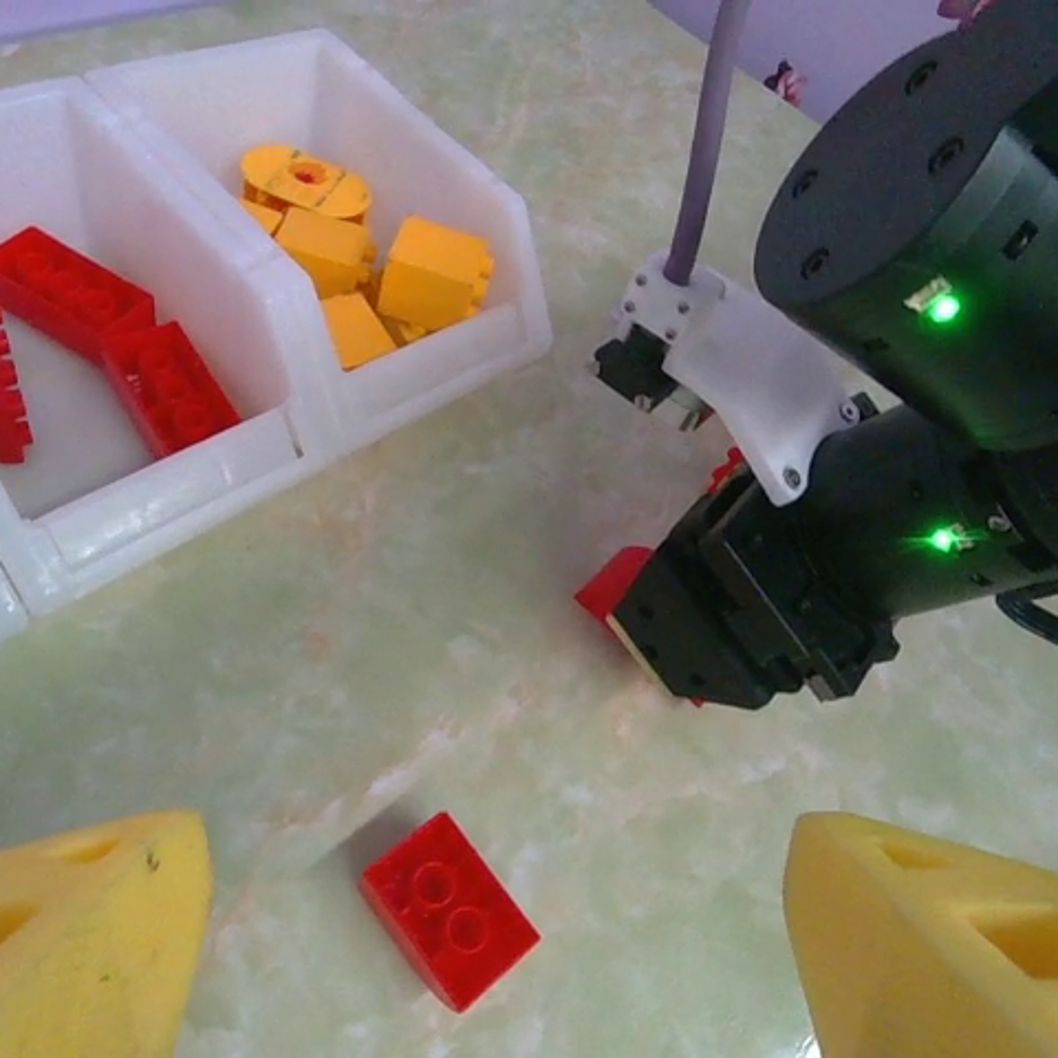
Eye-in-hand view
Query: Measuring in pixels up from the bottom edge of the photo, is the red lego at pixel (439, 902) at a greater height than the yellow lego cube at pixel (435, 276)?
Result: No.
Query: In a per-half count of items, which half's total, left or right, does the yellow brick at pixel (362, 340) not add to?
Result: Right.
